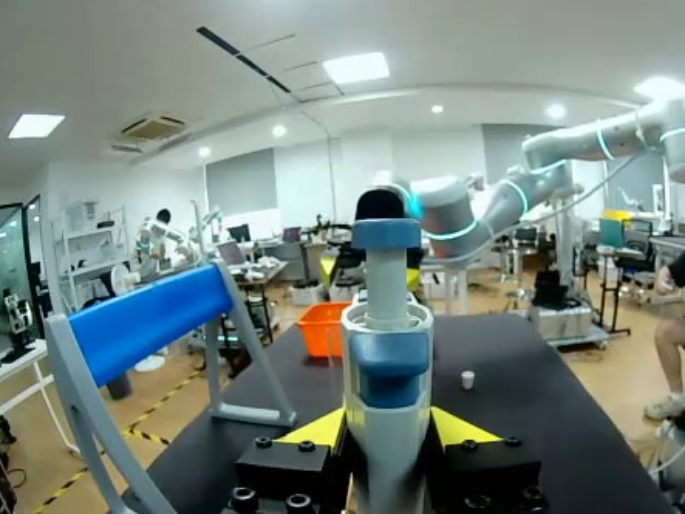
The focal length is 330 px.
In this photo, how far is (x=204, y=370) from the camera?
2449 mm

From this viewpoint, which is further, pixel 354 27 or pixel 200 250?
pixel 200 250

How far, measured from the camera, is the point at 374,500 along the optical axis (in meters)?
0.08

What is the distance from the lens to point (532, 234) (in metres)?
3.67

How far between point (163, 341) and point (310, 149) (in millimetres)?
5714

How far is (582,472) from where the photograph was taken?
0.25 metres

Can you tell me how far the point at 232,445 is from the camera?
1.400ft

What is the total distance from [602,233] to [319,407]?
2.77 meters

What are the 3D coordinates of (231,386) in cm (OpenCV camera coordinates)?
(-24.0, 26.2, 62.3)

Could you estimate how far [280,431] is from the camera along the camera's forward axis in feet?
1.51

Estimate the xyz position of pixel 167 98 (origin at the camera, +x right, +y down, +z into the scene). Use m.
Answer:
(-1.896, -1.703, 2.846)

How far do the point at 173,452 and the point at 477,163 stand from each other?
560.6 centimetres

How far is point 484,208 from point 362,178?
496.0 centimetres

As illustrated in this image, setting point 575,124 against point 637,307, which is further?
point 575,124

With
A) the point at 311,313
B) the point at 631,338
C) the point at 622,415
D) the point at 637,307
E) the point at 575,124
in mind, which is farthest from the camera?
the point at 575,124

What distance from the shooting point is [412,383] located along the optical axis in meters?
0.08

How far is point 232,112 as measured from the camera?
379.7 cm

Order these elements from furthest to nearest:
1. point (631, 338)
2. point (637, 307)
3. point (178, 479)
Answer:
point (637, 307) → point (631, 338) → point (178, 479)

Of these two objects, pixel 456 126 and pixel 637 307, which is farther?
pixel 456 126

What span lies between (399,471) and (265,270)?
2.26 meters

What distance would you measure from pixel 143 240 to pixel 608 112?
6082mm

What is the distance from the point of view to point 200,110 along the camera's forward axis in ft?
11.40

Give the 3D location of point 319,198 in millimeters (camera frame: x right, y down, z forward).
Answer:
(-418, -1020, 5730)
